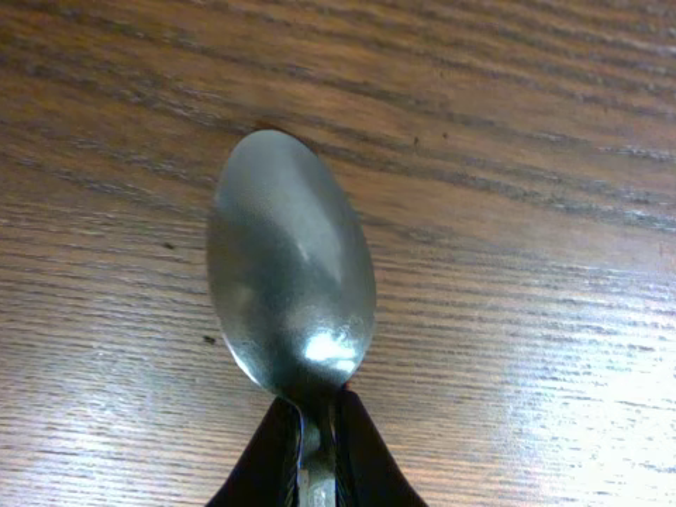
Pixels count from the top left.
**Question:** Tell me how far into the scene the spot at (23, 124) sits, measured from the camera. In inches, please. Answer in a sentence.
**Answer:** The spot at (23, 124) appears at a camera distance of 3.0 inches.

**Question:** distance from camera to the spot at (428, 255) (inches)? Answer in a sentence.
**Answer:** The camera is separated from the spot at (428, 255) by 3.3 inches.

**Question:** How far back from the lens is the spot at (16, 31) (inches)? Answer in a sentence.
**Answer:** Seen from the camera, the spot at (16, 31) lies at a depth of 2.8 inches.

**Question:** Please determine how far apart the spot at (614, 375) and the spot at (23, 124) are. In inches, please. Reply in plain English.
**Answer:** Straight-line distance, the spot at (614, 375) to the spot at (23, 124): 4.8 inches.

